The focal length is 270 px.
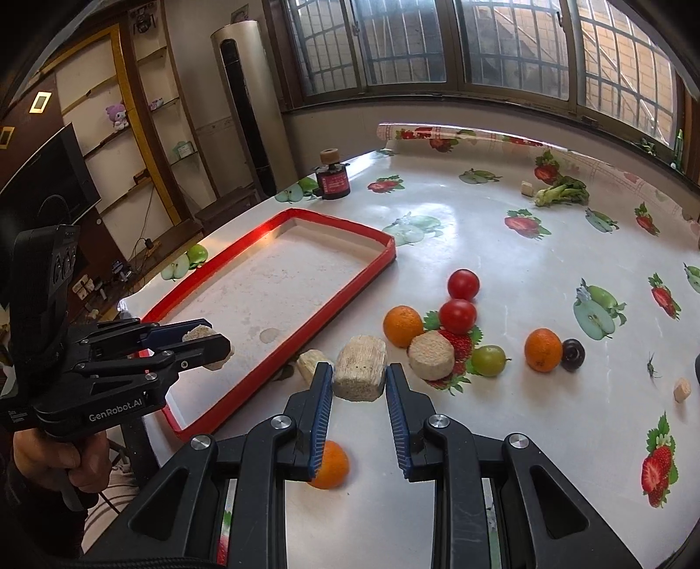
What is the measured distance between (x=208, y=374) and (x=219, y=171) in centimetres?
217.3

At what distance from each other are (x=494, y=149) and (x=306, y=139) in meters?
1.783

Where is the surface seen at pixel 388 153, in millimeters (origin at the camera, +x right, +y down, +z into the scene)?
(82, -380, 617)

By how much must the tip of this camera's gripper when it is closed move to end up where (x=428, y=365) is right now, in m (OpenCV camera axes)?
(0.051, 0.010, 0.058)

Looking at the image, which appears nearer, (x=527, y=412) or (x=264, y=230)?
(x=527, y=412)

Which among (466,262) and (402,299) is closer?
(402,299)

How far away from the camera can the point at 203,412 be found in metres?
0.208

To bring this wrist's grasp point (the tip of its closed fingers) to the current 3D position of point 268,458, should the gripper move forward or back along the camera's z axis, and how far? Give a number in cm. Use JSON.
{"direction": "back", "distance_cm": 6.7}

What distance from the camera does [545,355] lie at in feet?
0.562

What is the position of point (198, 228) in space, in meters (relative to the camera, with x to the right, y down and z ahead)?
(-1.104, -0.511, 1.599)

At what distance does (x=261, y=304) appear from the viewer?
11.63 inches

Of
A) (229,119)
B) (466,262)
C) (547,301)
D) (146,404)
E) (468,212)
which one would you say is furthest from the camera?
(229,119)

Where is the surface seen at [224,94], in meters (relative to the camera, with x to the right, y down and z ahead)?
(-1.055, -1.647, 1.476)

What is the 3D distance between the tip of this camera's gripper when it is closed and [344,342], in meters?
0.117

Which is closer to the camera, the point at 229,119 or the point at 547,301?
the point at 547,301

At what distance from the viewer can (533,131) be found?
2.793 feet

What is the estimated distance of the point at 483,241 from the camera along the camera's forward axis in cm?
31.7

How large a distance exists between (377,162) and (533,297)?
19.79 inches

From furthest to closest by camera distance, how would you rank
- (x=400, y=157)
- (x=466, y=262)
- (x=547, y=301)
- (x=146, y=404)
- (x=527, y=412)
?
(x=400, y=157)
(x=466, y=262)
(x=547, y=301)
(x=527, y=412)
(x=146, y=404)

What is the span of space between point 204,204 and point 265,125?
2.629 ft

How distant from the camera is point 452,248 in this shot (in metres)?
0.317

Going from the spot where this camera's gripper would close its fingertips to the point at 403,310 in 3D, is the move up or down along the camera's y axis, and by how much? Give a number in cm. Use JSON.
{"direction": "up", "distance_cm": 2.9}

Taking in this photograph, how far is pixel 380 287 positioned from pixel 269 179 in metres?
1.938

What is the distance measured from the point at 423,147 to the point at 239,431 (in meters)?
0.681

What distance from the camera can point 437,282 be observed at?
0.919 feet

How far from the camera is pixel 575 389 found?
0.165 meters

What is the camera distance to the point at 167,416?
173 mm
